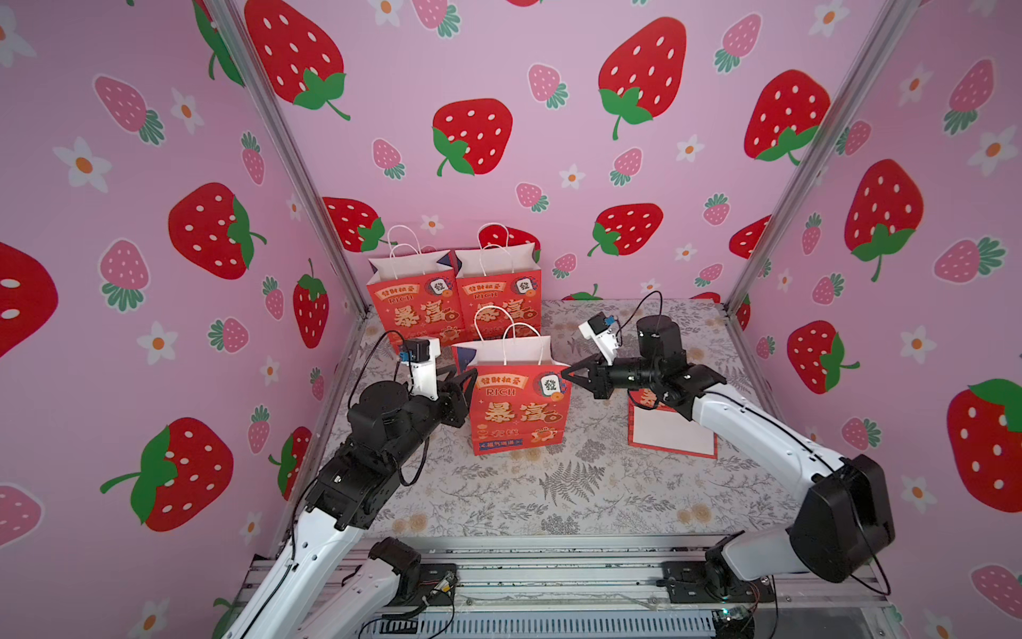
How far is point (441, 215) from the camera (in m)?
1.04
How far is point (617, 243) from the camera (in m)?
1.10
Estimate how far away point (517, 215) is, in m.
1.03
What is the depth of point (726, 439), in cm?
54.6
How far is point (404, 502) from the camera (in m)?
0.86
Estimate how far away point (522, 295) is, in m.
1.00
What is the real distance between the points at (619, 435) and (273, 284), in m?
0.87
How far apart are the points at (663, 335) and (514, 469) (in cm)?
49.1
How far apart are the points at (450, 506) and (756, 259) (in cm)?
105.4
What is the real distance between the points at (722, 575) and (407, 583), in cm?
53.4
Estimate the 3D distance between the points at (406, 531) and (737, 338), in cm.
106.9
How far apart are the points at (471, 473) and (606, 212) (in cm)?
74.4
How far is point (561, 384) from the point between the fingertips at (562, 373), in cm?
2.3
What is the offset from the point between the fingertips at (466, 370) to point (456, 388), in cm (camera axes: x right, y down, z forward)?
-0.1, 2.2, -8.4
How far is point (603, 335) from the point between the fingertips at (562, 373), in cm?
11.8
